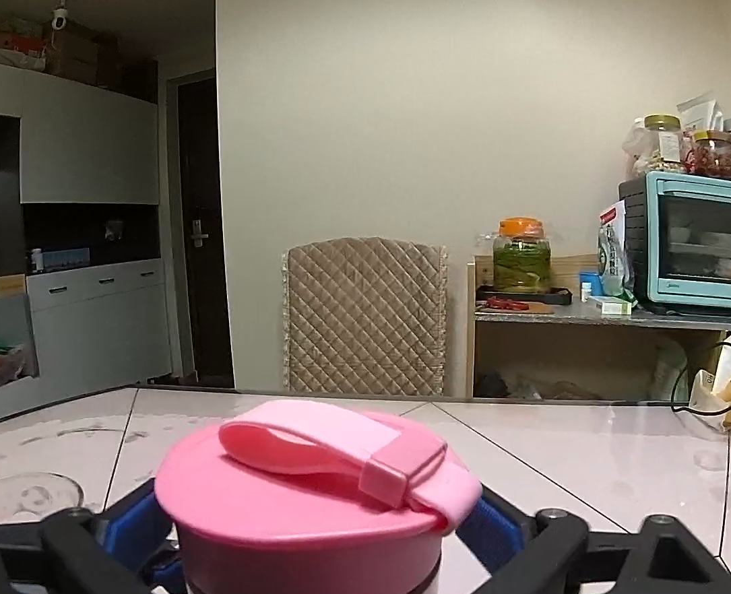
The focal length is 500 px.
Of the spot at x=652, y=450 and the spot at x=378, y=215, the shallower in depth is the spot at x=652, y=450.
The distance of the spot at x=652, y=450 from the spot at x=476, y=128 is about 1.04 metres.
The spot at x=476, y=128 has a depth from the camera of 1.29 metres.
